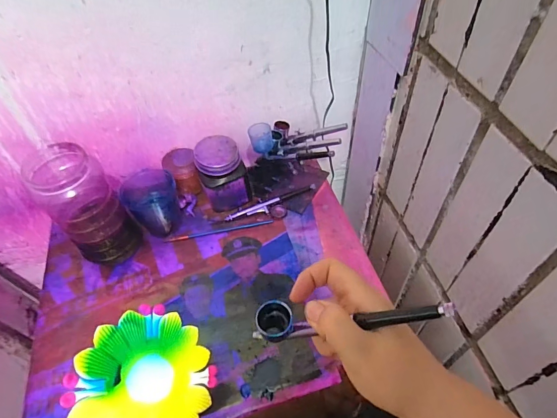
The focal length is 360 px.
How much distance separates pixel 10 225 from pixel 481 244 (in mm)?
703

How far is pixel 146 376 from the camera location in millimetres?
321

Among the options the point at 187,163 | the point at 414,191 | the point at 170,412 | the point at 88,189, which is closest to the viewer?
the point at 170,412

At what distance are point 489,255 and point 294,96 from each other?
0.360 meters

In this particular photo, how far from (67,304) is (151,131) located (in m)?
0.269

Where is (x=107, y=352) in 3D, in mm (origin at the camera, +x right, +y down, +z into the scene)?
(-145, 121, 306)

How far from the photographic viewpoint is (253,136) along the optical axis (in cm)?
53.1

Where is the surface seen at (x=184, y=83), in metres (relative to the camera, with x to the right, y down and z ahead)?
(-0.132, -0.175, 0.511)

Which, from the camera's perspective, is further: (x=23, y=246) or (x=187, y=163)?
(x=23, y=246)

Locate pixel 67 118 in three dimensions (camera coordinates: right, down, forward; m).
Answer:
(-0.288, -0.123, 0.500)

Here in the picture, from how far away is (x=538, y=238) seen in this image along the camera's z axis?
1.022ft

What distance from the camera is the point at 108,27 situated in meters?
0.431

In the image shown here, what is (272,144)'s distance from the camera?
54.8cm

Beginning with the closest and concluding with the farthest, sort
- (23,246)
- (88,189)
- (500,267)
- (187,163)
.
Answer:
(500,267), (88,189), (187,163), (23,246)

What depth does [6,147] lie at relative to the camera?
0.503 meters

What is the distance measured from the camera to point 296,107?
0.590 metres

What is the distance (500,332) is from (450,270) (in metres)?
0.090

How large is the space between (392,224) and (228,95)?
1.095 feet

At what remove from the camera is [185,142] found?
578 mm

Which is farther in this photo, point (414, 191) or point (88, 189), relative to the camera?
point (414, 191)

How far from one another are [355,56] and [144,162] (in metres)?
0.368

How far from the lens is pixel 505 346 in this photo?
1.272 ft
